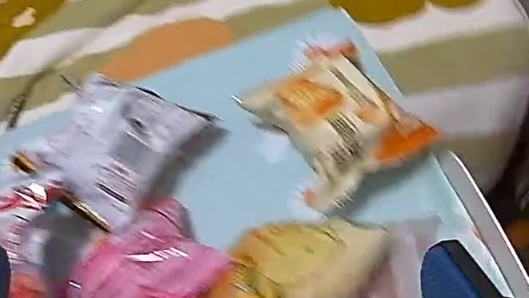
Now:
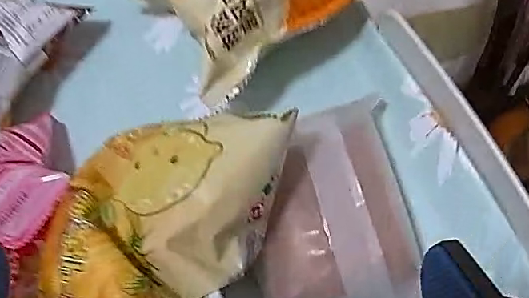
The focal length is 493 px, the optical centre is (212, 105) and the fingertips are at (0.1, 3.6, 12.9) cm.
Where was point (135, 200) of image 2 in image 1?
[277, 274]
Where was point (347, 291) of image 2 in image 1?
out of view
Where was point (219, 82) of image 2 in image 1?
[329, 195]
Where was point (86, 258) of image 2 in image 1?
out of view
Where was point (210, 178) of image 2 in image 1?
[336, 265]
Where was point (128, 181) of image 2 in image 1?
[271, 261]
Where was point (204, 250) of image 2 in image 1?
out of view
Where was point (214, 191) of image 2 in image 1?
[338, 274]
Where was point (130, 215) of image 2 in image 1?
[272, 285]
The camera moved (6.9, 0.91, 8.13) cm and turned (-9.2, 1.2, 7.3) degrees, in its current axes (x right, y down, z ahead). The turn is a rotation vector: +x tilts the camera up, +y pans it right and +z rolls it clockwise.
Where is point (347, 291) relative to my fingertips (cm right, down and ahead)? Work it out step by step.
In image 1: out of view, so can't triangulate
Depth ≈ 17.8 cm
Right of the camera ≈ 5.3 cm
Down from the camera ≈ 7.3 cm
Offset = (right, down, depth) - fingertips = (5.3, 7.3, 17.8) - (0.1, 3.6, 12.9) = (5.2, 3.7, 4.9) cm
Is that point where the fingertips would close? no
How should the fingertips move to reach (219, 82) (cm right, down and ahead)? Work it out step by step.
In image 1: (329, 195)
Lens distortion: small
Corrected for the turn = (329, 195) rotated by (9.2, -1.2, -7.3) degrees = (322, 100)
Shift in x = 322 - 219 = 103 px
Pixels from centre = 322 - 212 = 110 px
Depth = (focal length × move right - pixels from centre × move ahead) / shift = (493 × 6.9 - 110 × 8.13) / 103 = (3401.7 - 894.3) / 103 = 2507.4 / 103 = 24.3 cm
Right of the camera = (x - centre x) × depth / focal length = (219 - 212) × 24.3 / 493 = 0.3 cm
Down from the camera = (y - centre y) × depth / focal length = (82 - 105) × 24.3 / 493 = -1.1 cm
Offset = (right, down, depth) - fingertips = (0.3, -1.1, 24.3) - (0.1, 3.6, 12.9) = (0.2, -4.7, 11.4) cm
Is that point where the fingertips would close? no
